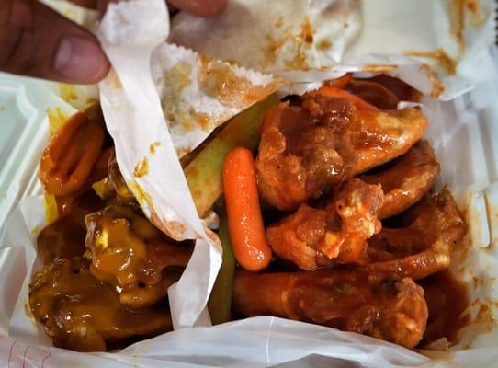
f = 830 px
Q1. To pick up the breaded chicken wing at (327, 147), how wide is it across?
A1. 4.1 cm.

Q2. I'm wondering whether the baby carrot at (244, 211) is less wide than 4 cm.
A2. Yep.

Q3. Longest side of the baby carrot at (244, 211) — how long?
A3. 5.5 cm.

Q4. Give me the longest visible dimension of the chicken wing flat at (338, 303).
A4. 8.2 cm.

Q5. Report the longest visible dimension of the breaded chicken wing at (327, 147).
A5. 7.8 cm.

